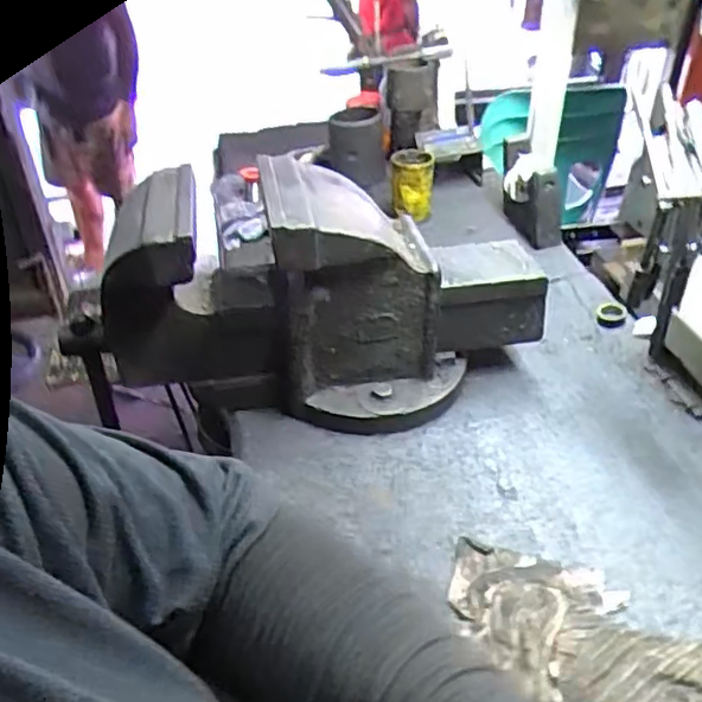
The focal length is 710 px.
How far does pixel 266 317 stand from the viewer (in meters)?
0.806

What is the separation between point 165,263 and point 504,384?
1.545ft

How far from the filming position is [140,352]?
0.851m

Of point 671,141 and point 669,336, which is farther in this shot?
point 669,336

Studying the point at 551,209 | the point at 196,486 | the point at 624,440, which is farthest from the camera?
the point at 551,209

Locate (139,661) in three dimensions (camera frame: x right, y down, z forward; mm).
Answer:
(-81, 119, 271)

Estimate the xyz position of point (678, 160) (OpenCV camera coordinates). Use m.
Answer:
(0.352, -0.204, 0.758)

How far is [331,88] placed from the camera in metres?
1.801

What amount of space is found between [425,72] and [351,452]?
2.821ft

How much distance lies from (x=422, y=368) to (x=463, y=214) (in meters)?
0.583

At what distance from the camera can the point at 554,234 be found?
1192 millimetres

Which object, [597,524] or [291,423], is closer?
[597,524]

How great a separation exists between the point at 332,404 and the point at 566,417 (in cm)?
29.2

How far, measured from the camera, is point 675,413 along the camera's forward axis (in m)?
0.880

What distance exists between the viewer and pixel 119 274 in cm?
74.7

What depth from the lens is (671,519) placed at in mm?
756

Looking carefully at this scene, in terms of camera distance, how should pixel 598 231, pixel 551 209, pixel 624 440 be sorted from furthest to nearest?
pixel 598 231
pixel 551 209
pixel 624 440

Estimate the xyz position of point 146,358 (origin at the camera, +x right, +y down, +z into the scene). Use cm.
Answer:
(-24.8, 0.9, 85.4)

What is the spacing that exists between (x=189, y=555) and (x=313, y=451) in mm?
535

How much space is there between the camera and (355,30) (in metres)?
1.750

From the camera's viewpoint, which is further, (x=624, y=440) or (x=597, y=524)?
(x=624, y=440)

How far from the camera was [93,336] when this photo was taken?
846 millimetres

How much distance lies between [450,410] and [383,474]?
132 millimetres
